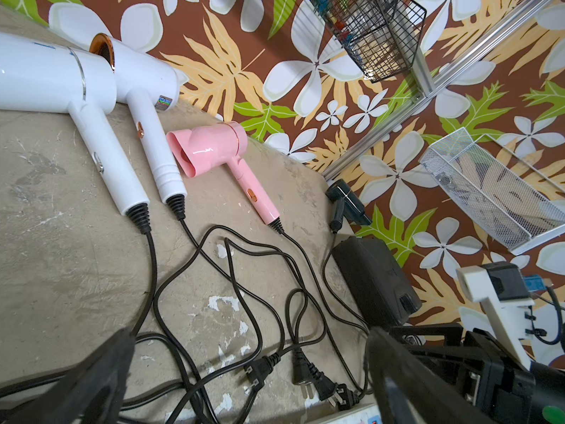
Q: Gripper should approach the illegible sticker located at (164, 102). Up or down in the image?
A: up
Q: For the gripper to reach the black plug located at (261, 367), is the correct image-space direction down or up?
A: down
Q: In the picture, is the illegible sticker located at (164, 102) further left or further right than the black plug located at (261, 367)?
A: left
